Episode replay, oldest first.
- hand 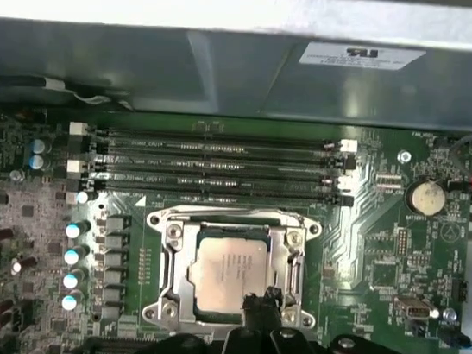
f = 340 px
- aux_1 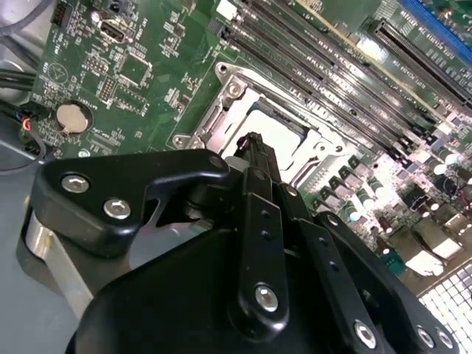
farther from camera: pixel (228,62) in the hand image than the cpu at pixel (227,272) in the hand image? no
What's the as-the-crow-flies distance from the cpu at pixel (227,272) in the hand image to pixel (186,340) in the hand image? roughly 9 cm
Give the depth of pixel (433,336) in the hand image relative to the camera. roughly 21 cm
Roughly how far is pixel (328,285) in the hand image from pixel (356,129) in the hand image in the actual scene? roughly 10 cm
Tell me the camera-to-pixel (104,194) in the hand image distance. roughly 20 cm
